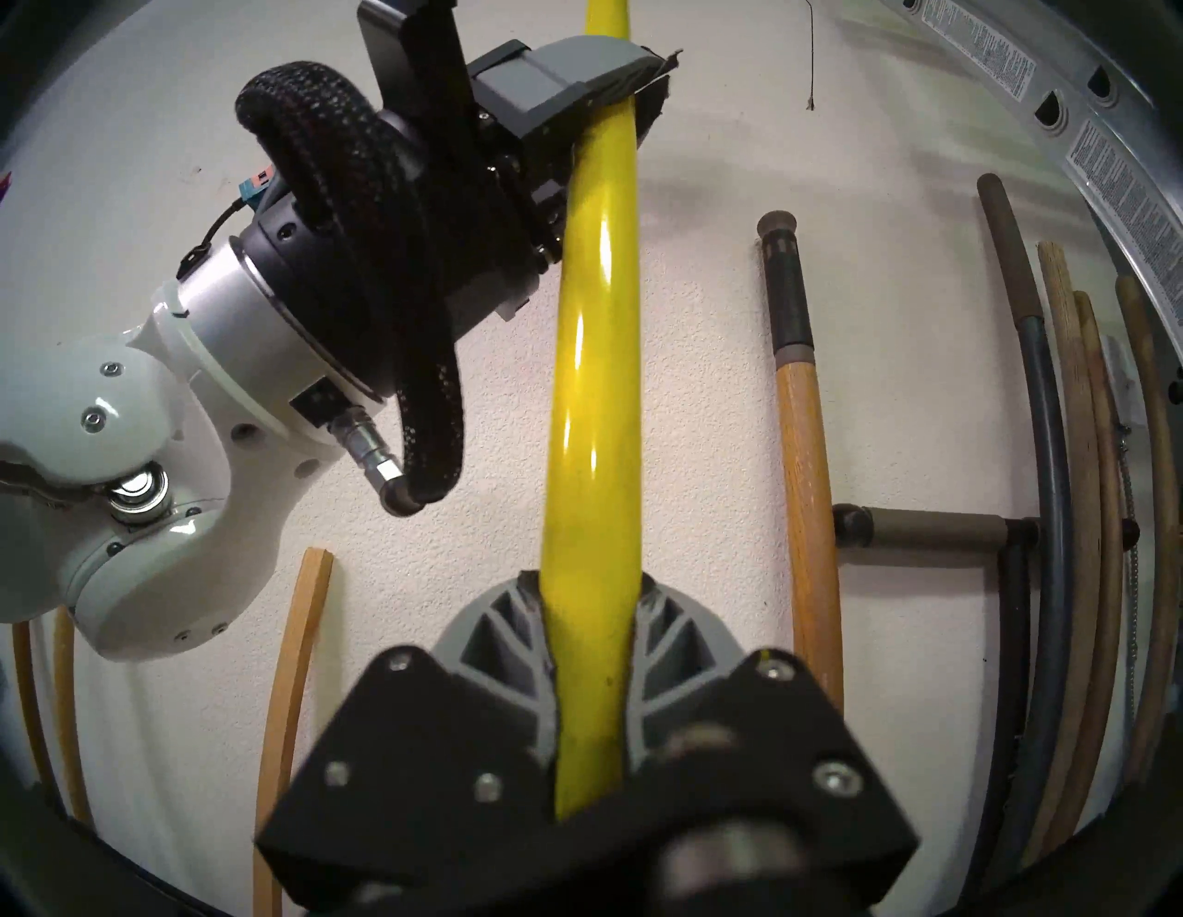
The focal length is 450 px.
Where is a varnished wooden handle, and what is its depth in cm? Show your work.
Position in the image: (802, 437)
Edge pixels: (788, 538), (834, 535)
Size in the image = √((834 − 788)² + (538 − 535)²) = 46 px
Real size ≈ 3.3 cm
Distance = focal length × real size ÷ size in the image = 450 × 3.3 ÷ 46 = 32.3 cm
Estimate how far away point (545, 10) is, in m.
0.61
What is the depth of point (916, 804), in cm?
31.1
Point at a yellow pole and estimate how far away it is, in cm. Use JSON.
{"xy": [589, 574], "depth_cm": 10.5}
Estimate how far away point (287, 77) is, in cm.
6.9
